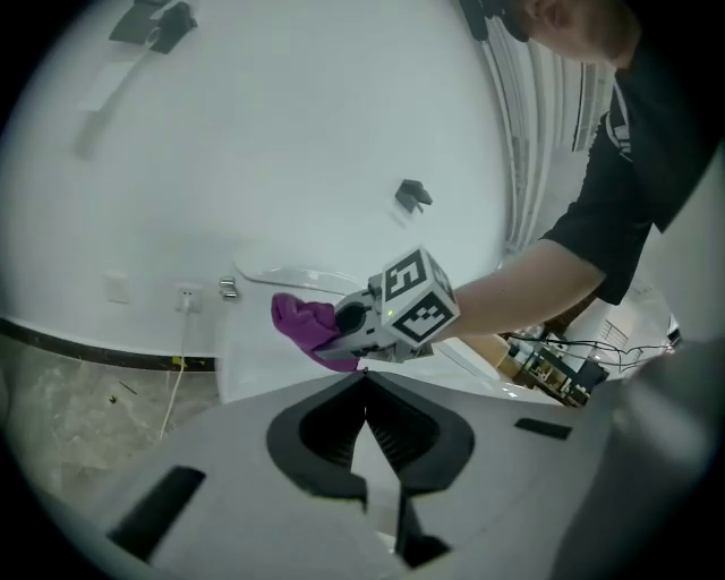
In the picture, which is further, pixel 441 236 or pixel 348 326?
pixel 441 236

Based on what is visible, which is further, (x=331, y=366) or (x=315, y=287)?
(x=315, y=287)

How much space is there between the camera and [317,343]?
0.219m

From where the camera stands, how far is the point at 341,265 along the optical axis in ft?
2.432

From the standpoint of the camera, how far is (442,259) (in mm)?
1362

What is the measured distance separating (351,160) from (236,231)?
1.497 feet

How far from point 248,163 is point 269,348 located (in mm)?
482

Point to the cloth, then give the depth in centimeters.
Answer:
[300, 322], 19.3 centimeters

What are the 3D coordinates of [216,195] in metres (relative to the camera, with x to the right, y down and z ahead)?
(-0.393, -0.253, 0.345)

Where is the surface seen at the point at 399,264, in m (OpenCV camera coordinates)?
(0.044, -0.029, 0.202)

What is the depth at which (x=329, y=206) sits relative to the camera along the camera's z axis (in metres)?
0.574

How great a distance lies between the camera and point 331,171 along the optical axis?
51.2 centimetres

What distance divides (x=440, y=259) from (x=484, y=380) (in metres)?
0.939

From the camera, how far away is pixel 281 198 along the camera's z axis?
46.3 centimetres

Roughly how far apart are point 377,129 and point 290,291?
26.61 inches

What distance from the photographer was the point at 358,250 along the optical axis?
2.504 ft

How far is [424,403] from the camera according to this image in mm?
67

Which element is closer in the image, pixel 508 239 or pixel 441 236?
pixel 441 236
